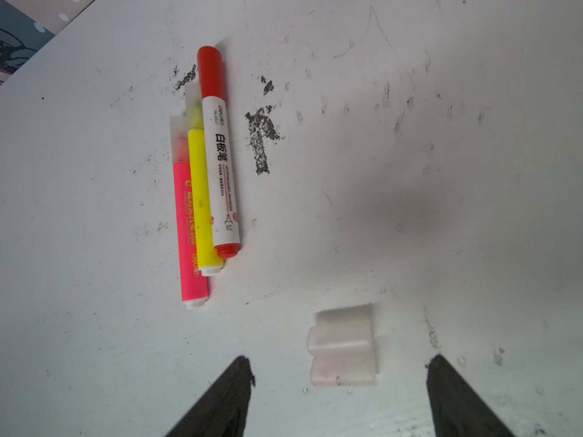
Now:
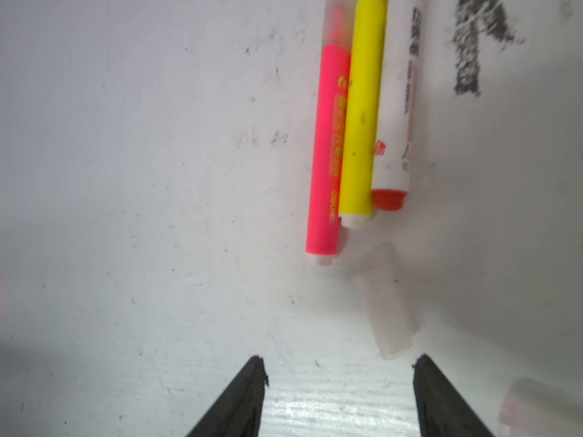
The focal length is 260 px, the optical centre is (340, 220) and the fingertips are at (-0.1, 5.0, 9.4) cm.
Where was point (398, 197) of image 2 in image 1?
[231, 247]
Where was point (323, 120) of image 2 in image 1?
[179, 209]
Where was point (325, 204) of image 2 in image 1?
[189, 264]
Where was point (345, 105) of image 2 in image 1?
[191, 197]
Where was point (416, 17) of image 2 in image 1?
[219, 139]
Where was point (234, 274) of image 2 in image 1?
[145, 335]
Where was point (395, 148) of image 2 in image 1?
[219, 217]
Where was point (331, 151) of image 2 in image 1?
[187, 228]
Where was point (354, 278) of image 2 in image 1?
[222, 310]
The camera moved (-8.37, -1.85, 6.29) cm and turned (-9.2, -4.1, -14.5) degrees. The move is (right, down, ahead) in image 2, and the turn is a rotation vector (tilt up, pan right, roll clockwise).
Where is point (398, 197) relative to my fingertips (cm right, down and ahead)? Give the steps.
In image 1: (231, 247)
Lens distortion: small
Corrected for the turn = (231, 247) rotated by (9.2, 4.1, 14.5) degrees = (254, 180)
Shift in x = 254 - 398 = -144 px
Pixels from centre = 254 - 340 = -86 px
Depth = (focal length * move right - pixels from centre * move ahead) / shift = (260 * (-8.37) - (-86) * 6.29) / (-144) = (-2176.2 - (-540.94)) / (-144) = -1635.26 / (-144) = 11.4 cm
Right of the camera = (x - centre x) * depth / focal length = (398 - 340) * 11.4 / 260 = 2.5 cm
Down from the camera = (y - centre y) * depth / focal length = (197 - 220) * 11.4 / 260 = -1.0 cm
Offset = (right, down, depth) - fingertips = (2.5, -1.0, 11.4) - (-0.1, 5.0, 9.4) = (2.6, -6.0, 2.0) cm
Would closing now pinch that exact spot? no
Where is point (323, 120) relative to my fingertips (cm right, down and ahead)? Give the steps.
In image 1: (179, 209)
Lens distortion: small
Corrected for the turn = (179, 209) rotated by (9.2, 4.1, 14.5) degrees = (212, 130)
Shift in x = 212 - 323 = -111 px
Pixels from centre = 212 - 340 = -128 px
Depth = (focal length * move right - pixels from centre * move ahead) / shift = (260 * (-8.37) - (-128) * 6.29) / (-111) = (-2176.2 - (-805.12)) / (-111) = -1371.08 / (-111) = 12.4 cm
Right of the camera ≈ -0.8 cm
Down from the camera ≈ -4.5 cm
Offset = (right, down, depth) - fingertips = (-0.8, -4.5, 12.4) - (-0.1, 5.0, 9.4) = (-0.7, -9.5, 3.0) cm
Would closing now pinch that exact spot? no
